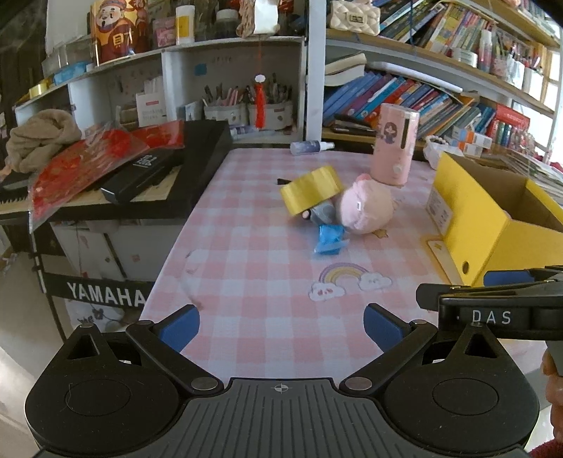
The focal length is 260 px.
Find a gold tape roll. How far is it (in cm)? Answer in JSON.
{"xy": [311, 190], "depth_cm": 34.7}
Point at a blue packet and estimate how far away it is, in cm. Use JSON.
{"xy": [329, 239], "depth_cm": 33.1}
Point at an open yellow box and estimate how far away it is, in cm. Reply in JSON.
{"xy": [492, 225], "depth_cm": 23.7}
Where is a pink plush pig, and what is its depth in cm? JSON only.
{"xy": [366, 211], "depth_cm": 32.5}
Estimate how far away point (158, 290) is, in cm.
28.4
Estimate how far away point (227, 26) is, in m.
0.55
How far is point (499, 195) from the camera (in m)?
0.39
